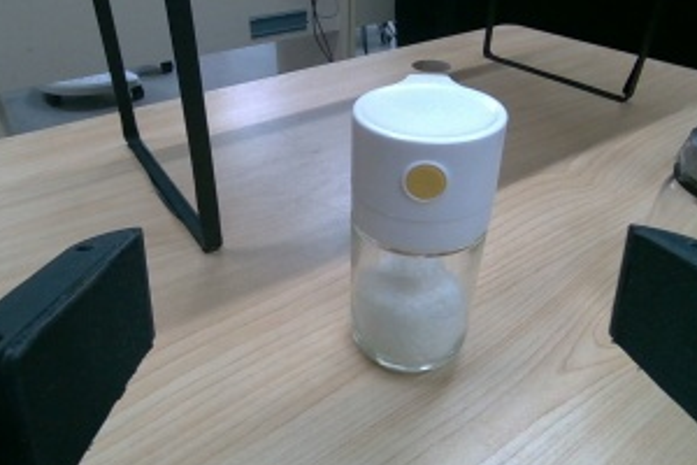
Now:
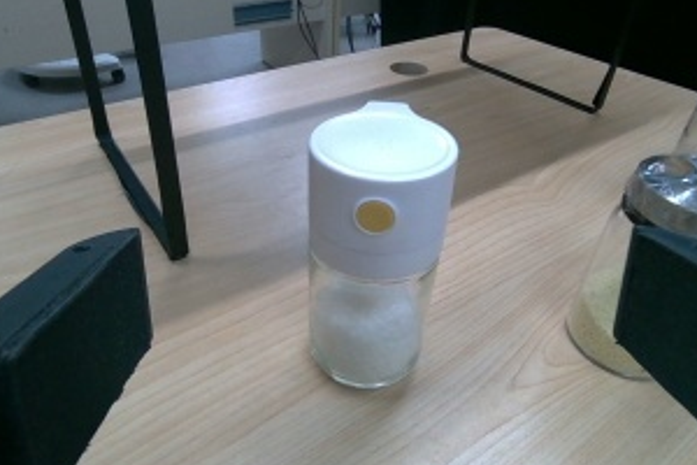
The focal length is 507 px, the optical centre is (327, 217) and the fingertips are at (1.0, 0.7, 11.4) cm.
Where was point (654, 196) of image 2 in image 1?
out of view
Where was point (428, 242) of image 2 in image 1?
[479, 211]
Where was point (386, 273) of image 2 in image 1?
[436, 243]
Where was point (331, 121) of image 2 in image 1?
[372, 93]
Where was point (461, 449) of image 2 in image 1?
[515, 433]
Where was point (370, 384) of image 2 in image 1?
[416, 367]
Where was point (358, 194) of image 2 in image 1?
[408, 158]
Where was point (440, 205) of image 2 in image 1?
[491, 170]
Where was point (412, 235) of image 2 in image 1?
[463, 202]
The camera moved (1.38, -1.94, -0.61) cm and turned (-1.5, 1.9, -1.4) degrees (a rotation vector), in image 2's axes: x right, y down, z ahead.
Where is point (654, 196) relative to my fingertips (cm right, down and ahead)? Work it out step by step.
Match in image 1: out of view, so can't triangulate
Estimated depth ≈ 26.2 cm
Right of the camera ≈ 17.1 cm
Down from the camera ≈ -1.1 cm
Offset = (right, down, depth) - fingertips = (17.1, -1.1, 26.2) - (1.0, 0.7, 11.4) = (16.1, -1.8, 14.8) cm
Between the fingers? no
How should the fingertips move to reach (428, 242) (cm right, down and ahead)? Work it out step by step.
Match in image 1: (479, 211)
Lens distortion: small
With the camera's turn undone = (479, 211) rotated by (1.5, -1.9, 1.4) degrees = (461, 201)
Disparity in y = 201 - 242 = -41 px
Pixels from centre = 201 - 217 = -16 px
Depth = (focal length · move down - pixels from centre · move ahead) / disparity = (507 · (-1.94) - (-16) · (-0.61)) / (-41) = (-983.58 - 9.76) / (-41) = -993.34 / (-41) = 24.2 cm
Right of the camera = (x - centre x) · depth / focal length = (428 - 327) · 24.2 / 507 = 4.8 cm
Down from the camera = (y - centre y) · depth / focal length = (242 - 217) · 24.2 / 507 = 1.2 cm
Offset = (right, down, depth) - fingertips = (4.8, 1.2, 24.2) - (1.0, 0.7, 11.4) = (3.8, 0.5, 12.8) cm
Between the fingers? no
